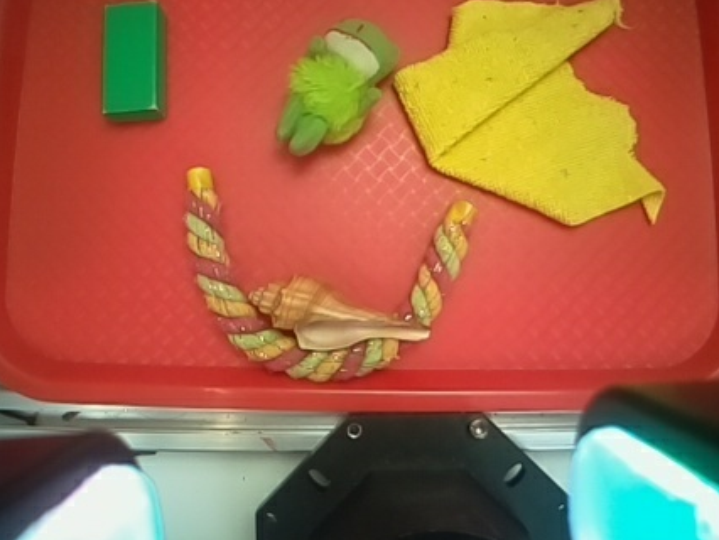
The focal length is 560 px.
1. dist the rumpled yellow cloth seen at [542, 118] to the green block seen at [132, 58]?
22.1 centimeters
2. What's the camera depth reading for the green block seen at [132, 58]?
28.6 centimeters
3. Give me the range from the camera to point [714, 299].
29.5 centimeters
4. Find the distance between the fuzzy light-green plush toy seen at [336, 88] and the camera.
26.9 centimeters
